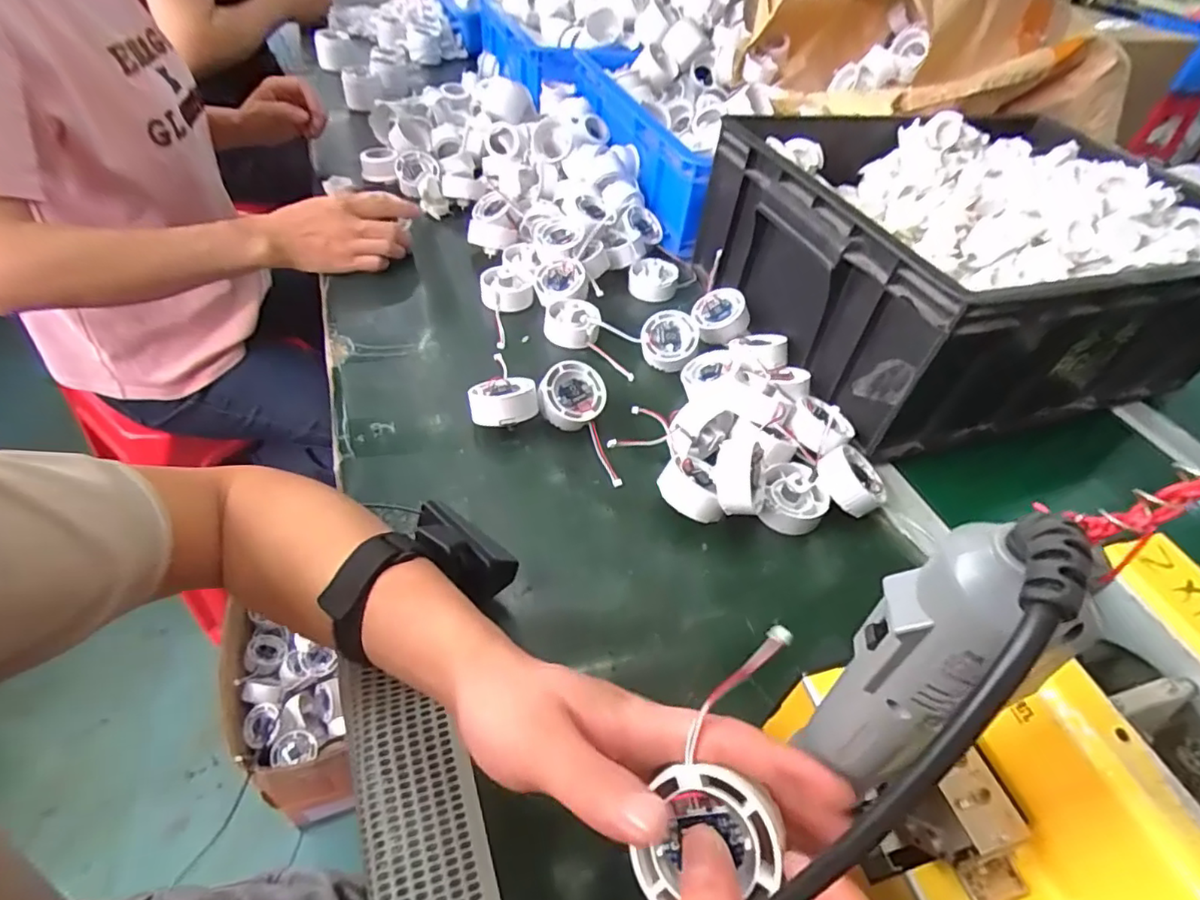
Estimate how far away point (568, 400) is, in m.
0.505
